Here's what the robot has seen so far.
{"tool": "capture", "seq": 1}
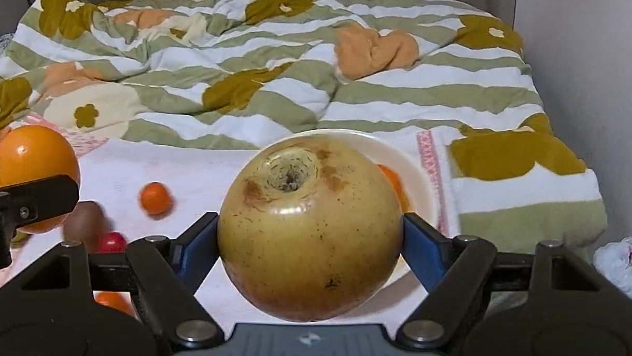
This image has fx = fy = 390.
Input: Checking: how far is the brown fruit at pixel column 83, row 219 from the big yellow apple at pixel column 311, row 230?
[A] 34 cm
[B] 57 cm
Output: A
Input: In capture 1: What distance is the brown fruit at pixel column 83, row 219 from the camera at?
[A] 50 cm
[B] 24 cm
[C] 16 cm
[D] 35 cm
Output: D
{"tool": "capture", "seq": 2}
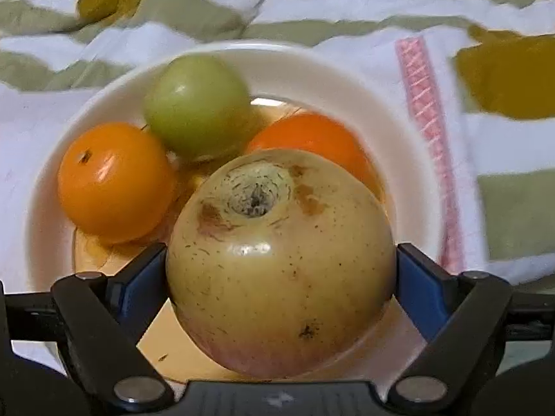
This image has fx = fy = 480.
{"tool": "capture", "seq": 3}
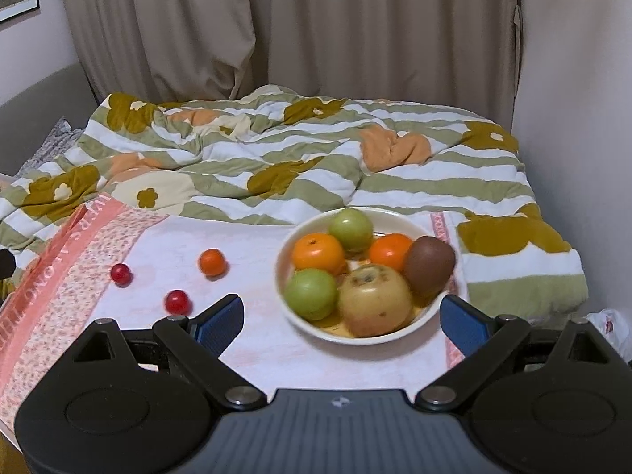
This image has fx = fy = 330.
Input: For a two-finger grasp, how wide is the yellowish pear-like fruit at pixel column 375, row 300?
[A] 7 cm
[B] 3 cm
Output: A
